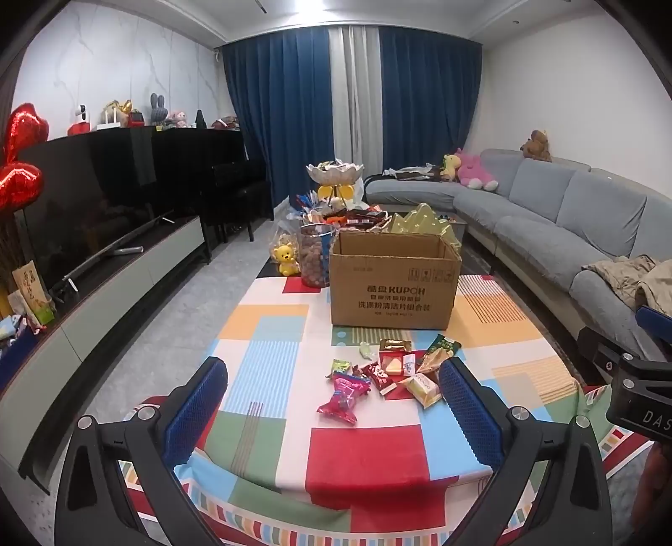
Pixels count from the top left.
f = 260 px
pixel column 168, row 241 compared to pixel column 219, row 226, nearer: pixel column 168, row 241
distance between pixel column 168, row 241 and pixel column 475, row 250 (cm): 217
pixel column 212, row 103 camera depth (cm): 221
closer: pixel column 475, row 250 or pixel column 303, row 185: pixel column 475, row 250
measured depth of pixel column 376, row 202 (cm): 207
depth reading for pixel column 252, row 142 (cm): 256
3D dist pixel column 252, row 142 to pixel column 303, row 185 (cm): 83
